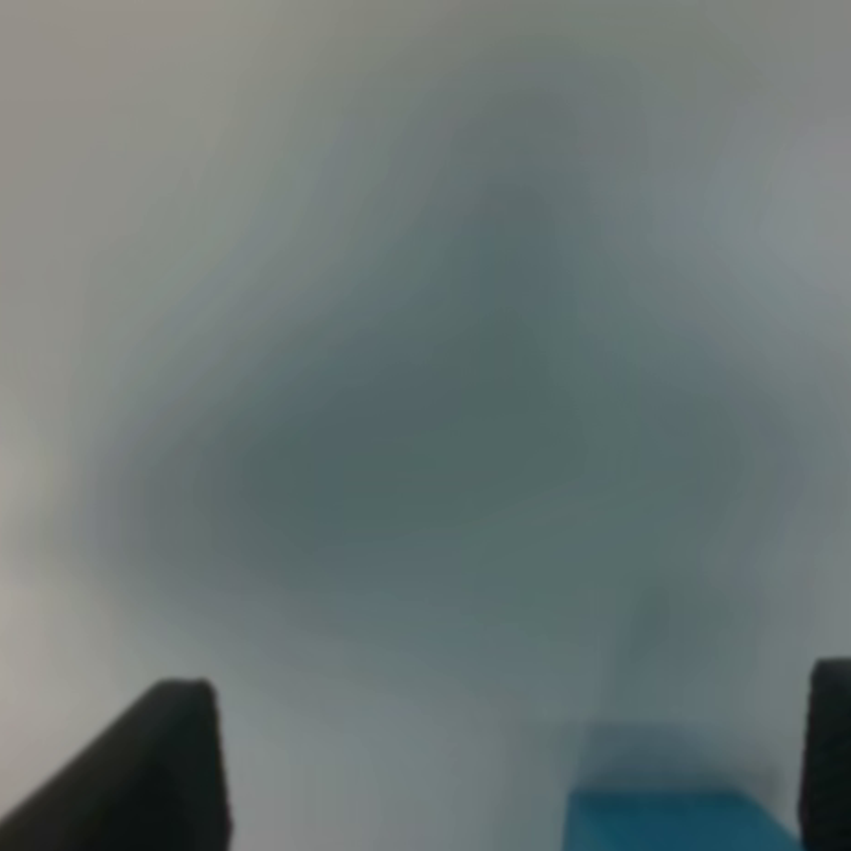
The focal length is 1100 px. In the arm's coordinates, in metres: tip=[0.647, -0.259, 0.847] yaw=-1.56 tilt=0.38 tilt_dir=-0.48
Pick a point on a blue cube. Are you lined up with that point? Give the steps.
Blue cube: at (682, 837)
Where the gripper would land: (401, 594)
Error right in the picture ≈ 0.052 m
Error up in the picture ≈ -0.046 m
Picture right, in the arm's axes = (cos(yaw), sin(yaw)) = (cos(-1.56), sin(-1.56)) = (0.011, -1.000)
Picture up, in the arm's axes = (-sin(yaw), cos(yaw)) = (1.000, 0.011)
Move = error right × picture right + error up × picture up = 0.052 × (0.011, -1.000) + (-0.046) × (1.000, 0.011) = (-0.045, -0.053) m
Goal = tip + move = (0.647, -0.259) + (-0.045, -0.053) = (0.602, -0.312) m
Length of the move = √((-0.045)² + (-0.053)²) = 0.070 m
Lined up (within 0.02 m)? 0.070 ≥ 0.02, so no
